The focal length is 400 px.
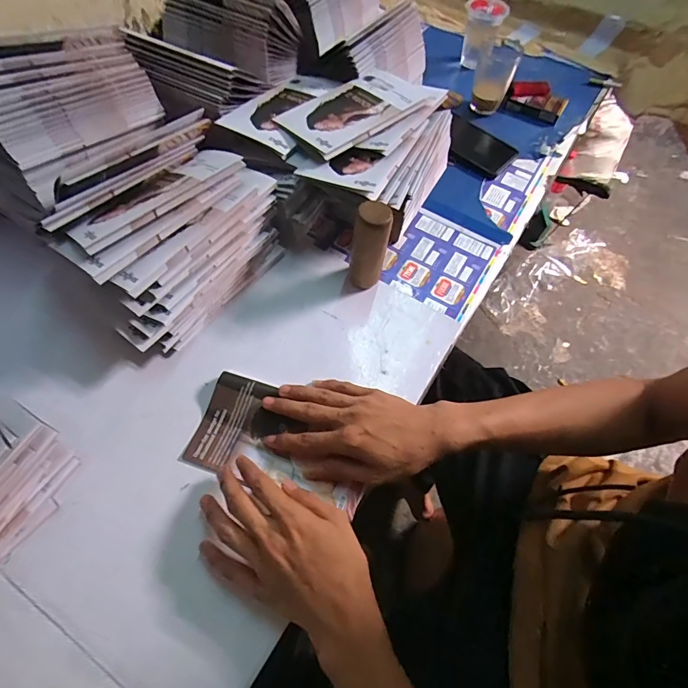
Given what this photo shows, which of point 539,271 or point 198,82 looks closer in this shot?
point 198,82

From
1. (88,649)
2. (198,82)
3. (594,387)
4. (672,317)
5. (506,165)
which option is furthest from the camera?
(672,317)

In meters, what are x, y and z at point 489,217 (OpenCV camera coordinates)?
(0.207, -0.179, 0.563)

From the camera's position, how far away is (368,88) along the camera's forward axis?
0.512 meters

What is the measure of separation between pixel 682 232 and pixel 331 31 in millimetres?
1701

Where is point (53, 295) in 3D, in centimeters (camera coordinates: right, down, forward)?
(-34.1, -5.8, 48.2)

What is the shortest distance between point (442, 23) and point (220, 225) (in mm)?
719

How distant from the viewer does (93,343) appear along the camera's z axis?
45.2 centimetres

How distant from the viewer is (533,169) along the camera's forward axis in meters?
0.608

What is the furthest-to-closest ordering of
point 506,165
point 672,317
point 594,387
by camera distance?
point 672,317
point 506,165
point 594,387

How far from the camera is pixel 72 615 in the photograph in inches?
13.48

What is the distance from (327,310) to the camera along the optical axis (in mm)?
486

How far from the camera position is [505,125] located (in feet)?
2.115

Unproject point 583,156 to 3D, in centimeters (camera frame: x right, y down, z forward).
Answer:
(88.9, -69.4, 145.3)

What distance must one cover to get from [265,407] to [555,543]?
1.138ft

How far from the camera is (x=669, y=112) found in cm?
69.9

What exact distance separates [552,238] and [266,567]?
162.0 cm

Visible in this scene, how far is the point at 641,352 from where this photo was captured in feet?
4.418

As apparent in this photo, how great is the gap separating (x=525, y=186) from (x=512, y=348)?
850 mm

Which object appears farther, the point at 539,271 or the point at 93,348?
the point at 539,271

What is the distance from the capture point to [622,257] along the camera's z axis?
5.017ft

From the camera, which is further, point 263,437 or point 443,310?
point 443,310

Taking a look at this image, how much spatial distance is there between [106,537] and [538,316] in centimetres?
140.1
